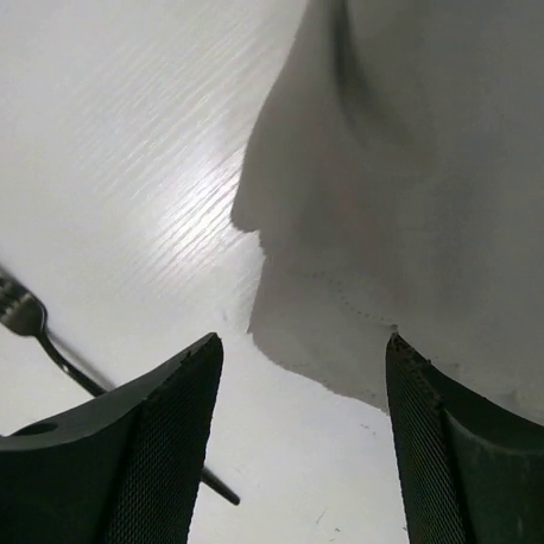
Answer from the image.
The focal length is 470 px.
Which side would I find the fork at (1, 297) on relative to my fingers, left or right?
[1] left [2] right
1
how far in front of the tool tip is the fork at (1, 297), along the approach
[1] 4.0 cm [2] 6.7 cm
2
